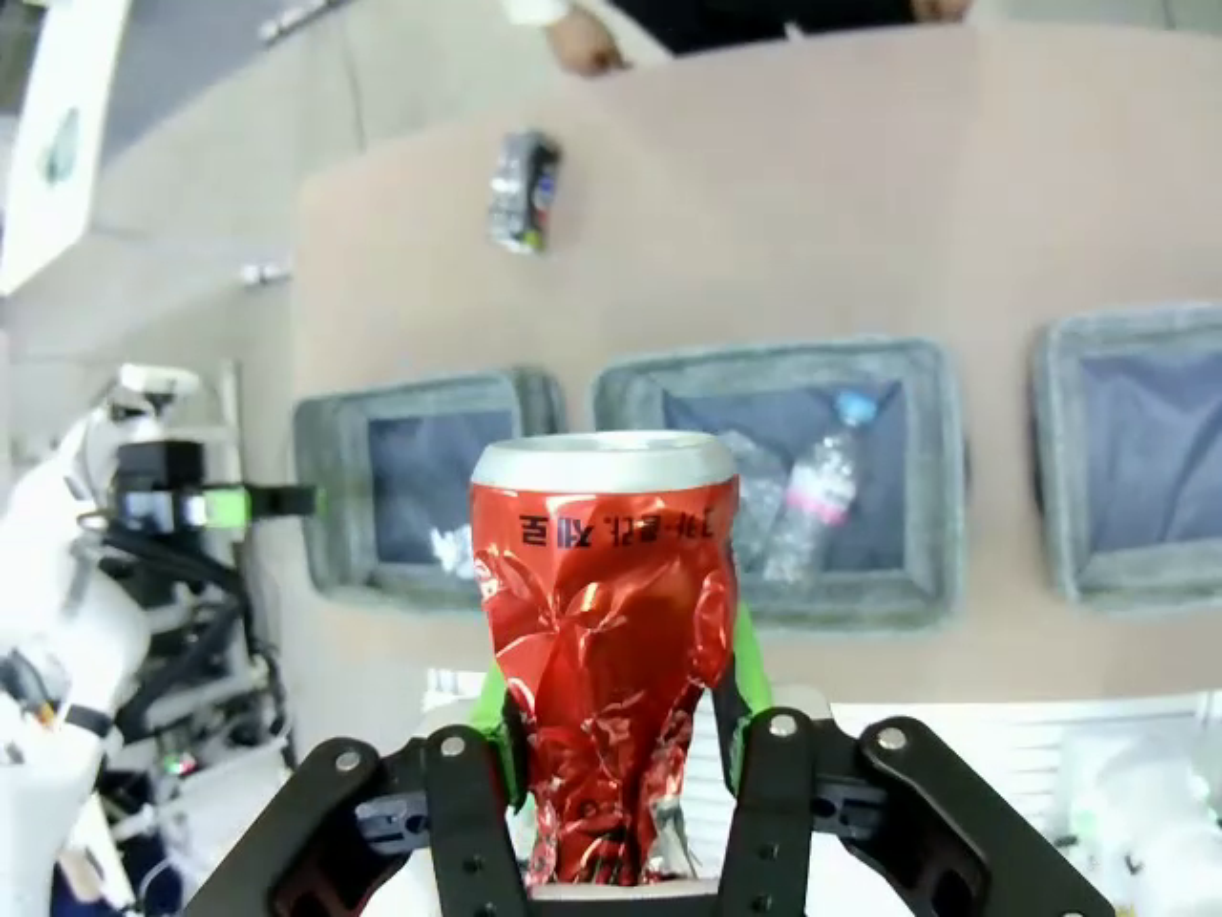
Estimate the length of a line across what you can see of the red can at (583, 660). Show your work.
Actual size ≈ 4.3 cm
Edges: (495, 660), (730, 660)
Apparent size = 730 - 495 = 235 px
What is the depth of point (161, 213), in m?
2.347
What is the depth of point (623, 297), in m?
0.626
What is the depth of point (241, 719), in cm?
218.5
